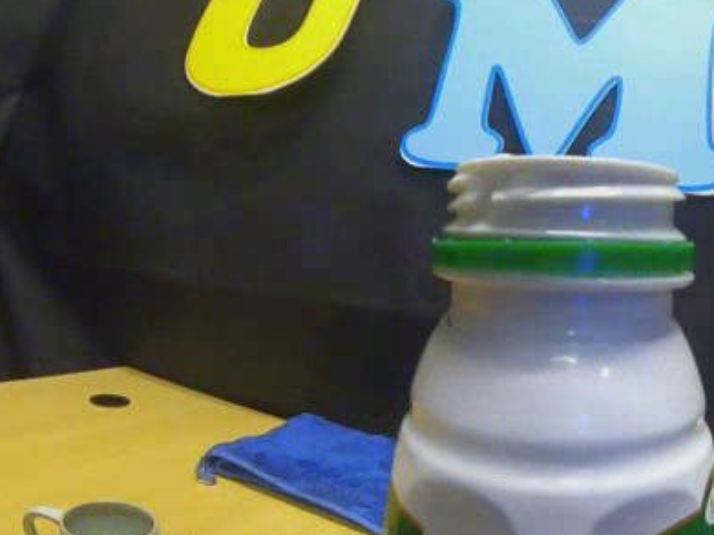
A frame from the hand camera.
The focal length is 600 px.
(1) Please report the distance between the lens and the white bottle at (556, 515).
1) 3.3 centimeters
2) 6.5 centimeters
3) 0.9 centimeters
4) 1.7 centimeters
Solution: 2
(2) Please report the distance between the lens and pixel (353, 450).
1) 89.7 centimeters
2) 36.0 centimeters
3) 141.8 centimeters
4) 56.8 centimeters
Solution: 4
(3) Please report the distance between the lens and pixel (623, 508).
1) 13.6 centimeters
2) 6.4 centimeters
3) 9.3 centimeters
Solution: 2
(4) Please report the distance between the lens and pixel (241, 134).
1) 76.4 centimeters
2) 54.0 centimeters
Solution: 1
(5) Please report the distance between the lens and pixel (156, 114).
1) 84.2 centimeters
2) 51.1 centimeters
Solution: 1
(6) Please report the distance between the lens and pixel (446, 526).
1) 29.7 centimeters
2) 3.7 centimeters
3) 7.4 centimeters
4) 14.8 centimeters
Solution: 3
